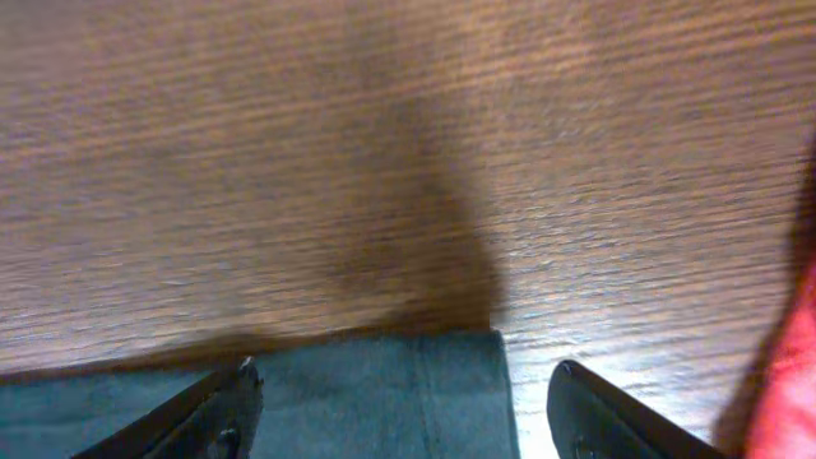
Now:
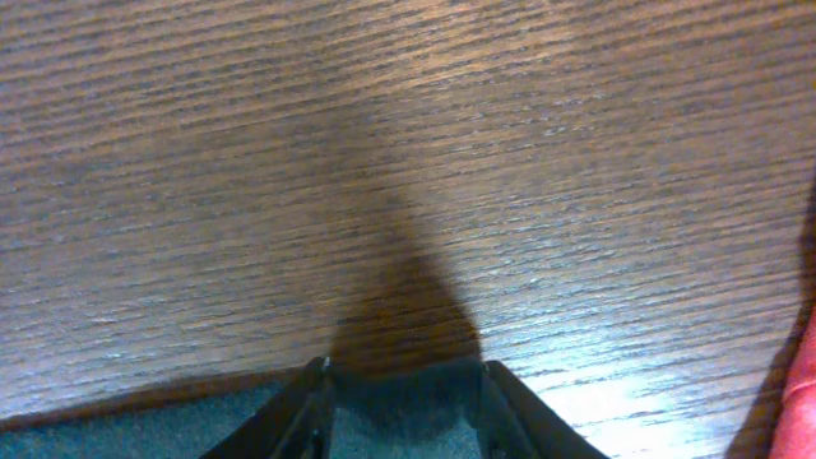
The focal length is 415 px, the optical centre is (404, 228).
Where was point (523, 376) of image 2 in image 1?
[535, 347]
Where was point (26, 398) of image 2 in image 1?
[107, 346]
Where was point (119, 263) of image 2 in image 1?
[191, 234]
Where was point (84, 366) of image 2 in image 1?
[158, 321]
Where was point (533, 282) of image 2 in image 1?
[545, 264]
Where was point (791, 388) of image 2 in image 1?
[772, 368]
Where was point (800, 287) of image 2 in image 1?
[785, 278]
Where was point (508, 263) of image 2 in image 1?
[525, 246]
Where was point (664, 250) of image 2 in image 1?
[663, 240]
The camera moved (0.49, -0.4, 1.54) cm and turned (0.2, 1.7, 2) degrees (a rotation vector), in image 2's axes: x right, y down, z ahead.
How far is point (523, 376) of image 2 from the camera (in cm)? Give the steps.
In image 1: (535, 347)
Lens distortion: small
Without the rotation = (535, 347) rotated by (-0.2, -1.7, -2) degrees = (526, 343)
Shift in y = 343 - 376 = -33 px
Pixels from centre = 343 - 228 = 115 px
Depth = (focal length × move down - pixels from centre × move ahead) / shift = (415 × (-0.4) - 115 × 1.54) / (-33) = (-166 - 177.1) / (-33) = -343.1 / (-33) = 10.4 cm
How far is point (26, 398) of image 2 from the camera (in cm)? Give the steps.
In image 1: (107, 346)
Lens distortion: small
Without the rotation = (107, 346) rotated by (-0.2, -1.7, -2) degrees = (92, 361)
Shift in x = 92 - 26 = 66 px
Pixels from centre = 92 - 404 = -312 px
Depth = (focal length × move right - pixels from centre × move ahead) / shift = (415 × 0.49 - (-312) × 1.54) / 66 = (203.35 - (-480.48)) / 66 = 683.83 / 66 = 10.4 cm
